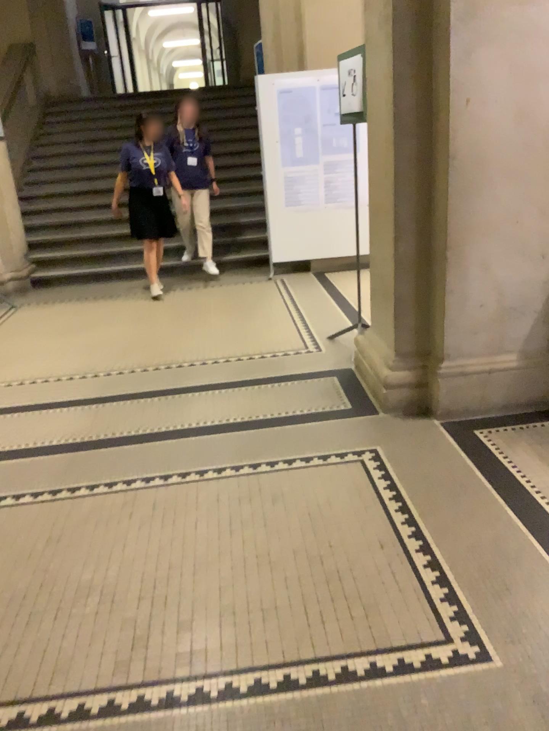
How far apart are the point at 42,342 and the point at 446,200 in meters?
3.31

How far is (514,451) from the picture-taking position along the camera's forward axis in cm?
272

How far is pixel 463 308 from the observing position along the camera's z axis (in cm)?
293

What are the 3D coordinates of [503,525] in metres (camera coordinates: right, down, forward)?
(0.83, 0.61, 2.23)

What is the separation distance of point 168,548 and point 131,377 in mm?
1889

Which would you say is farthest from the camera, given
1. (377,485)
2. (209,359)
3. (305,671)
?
(209,359)

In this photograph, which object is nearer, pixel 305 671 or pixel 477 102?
pixel 305 671

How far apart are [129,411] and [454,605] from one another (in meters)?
2.15

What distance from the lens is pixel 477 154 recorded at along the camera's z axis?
2691 millimetres

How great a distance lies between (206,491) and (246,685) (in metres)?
1.03

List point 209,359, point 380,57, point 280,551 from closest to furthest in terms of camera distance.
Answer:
point 280,551 < point 380,57 < point 209,359

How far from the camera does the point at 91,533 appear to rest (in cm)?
238

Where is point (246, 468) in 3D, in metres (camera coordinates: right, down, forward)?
(-0.12, 0.50, 2.80)

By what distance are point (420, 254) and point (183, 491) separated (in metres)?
1.59

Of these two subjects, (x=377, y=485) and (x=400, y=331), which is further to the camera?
(x=400, y=331)

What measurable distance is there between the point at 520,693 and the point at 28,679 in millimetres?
1351

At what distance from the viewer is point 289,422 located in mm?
3215

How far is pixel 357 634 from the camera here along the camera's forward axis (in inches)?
71.1

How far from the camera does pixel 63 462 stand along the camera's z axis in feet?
9.66

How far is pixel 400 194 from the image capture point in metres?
2.96

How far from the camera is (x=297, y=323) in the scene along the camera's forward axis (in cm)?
478

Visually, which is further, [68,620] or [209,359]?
[209,359]

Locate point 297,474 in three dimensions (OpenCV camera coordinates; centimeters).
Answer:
(11, 51, 270)
